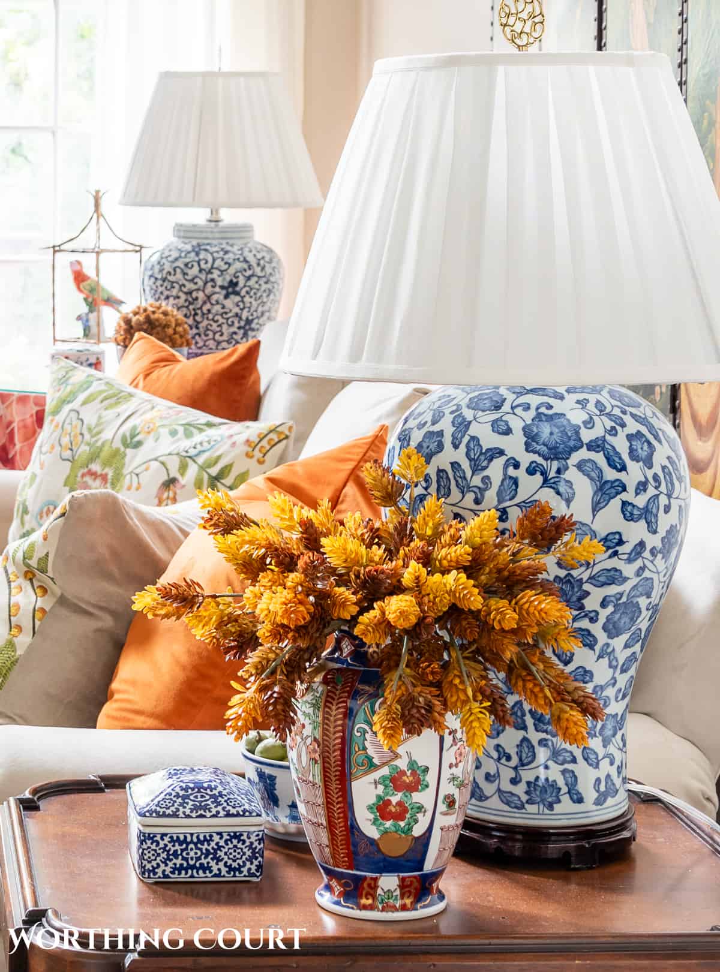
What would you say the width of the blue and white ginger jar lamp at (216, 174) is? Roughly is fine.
Approx. 0.4 m
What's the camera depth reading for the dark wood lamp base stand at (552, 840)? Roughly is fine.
Approx. 2.0 m
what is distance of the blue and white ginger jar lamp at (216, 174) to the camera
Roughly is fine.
Approx. 4.1 m
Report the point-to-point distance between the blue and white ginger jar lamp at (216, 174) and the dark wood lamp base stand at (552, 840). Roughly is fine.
Approx. 2.3 m
